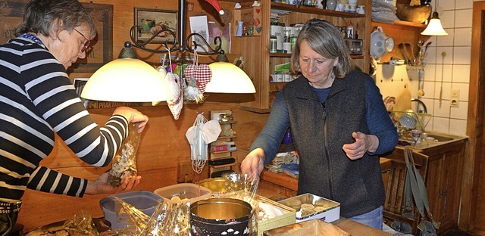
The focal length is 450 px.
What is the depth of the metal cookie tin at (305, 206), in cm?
164.9
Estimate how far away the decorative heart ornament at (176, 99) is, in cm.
157.6
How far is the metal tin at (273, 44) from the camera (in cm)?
276.8
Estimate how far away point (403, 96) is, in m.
4.16
